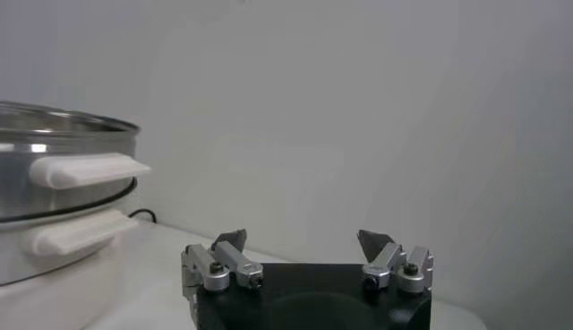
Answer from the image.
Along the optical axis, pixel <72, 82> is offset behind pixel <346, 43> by 0.171 metres.
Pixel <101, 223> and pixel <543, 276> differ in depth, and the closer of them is pixel <101, 223>.
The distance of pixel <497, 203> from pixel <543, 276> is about 0.137 metres.
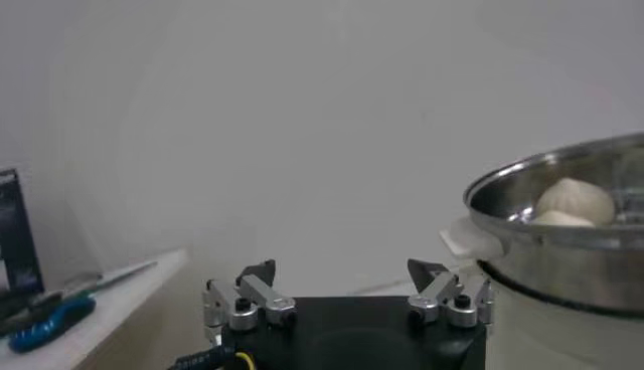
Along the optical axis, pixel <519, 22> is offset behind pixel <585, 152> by 0.153 metres.
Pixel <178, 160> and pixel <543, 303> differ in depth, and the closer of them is pixel <543, 303>.
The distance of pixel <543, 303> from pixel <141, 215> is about 0.734 metres.
